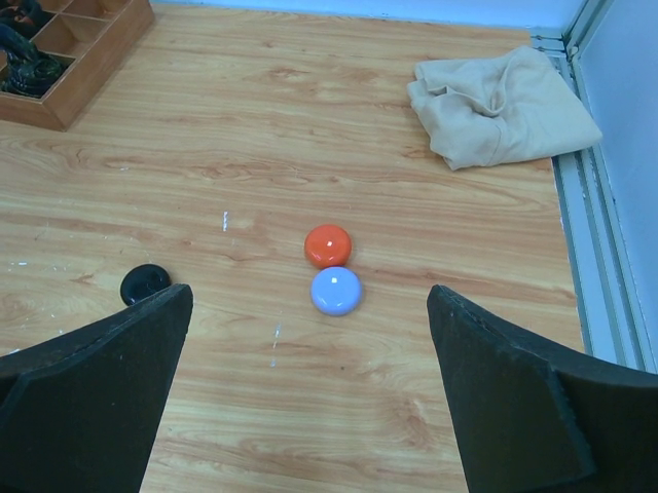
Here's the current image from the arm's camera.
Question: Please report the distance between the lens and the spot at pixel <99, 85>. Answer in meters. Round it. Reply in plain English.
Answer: The spot at pixel <99, 85> is at a depth of 0.56 meters.

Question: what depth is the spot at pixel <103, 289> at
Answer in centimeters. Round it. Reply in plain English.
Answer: In this image, the depth of the spot at pixel <103, 289> is roughly 41 centimeters.

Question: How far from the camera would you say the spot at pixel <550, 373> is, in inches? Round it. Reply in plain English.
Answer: Along the camera's viewing axis, the spot at pixel <550, 373> is 3 inches out.

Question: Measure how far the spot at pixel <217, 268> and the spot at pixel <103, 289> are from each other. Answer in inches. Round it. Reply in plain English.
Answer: The vector from the spot at pixel <217, 268> to the spot at pixel <103, 289> has a length of 5 inches.

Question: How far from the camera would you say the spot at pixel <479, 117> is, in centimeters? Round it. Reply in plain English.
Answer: The range from the camera to the spot at pixel <479, 117> is 46 centimeters.

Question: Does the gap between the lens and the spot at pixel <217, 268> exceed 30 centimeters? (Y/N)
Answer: Y

